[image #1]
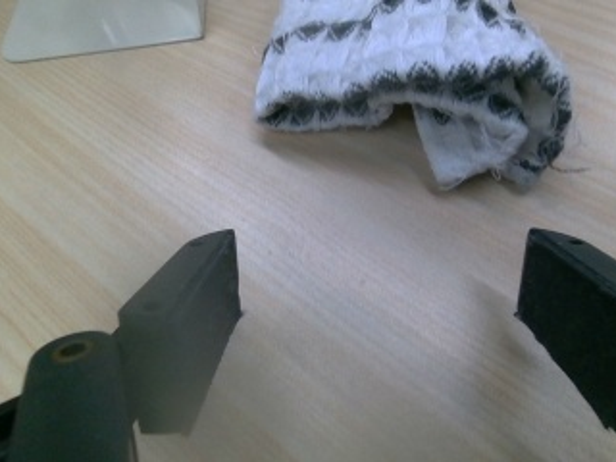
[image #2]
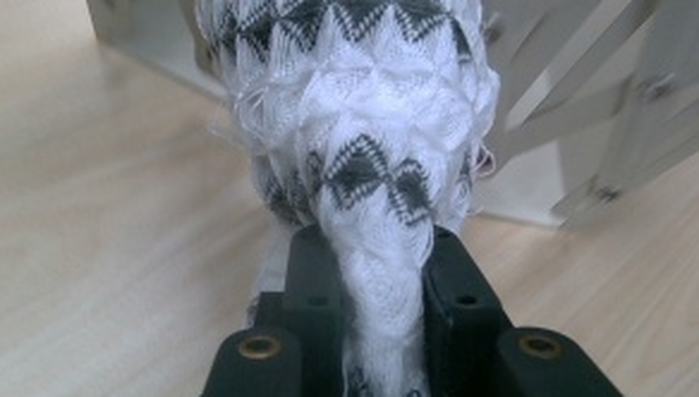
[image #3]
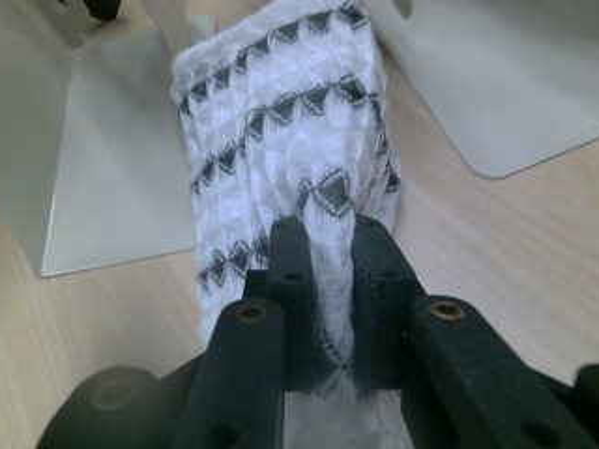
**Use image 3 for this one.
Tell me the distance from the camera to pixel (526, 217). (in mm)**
148 mm

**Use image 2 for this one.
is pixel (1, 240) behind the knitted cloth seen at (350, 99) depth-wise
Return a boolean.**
true

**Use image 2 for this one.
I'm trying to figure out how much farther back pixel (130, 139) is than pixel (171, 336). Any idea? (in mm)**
30 mm

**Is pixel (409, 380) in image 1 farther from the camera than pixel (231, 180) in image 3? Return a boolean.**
false

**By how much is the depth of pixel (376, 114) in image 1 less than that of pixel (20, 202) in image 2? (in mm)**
47 mm

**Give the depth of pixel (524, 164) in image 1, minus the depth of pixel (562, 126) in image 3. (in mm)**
-35 mm

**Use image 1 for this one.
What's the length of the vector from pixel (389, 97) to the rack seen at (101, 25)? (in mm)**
137 mm

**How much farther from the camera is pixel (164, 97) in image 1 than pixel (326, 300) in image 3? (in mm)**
74 mm

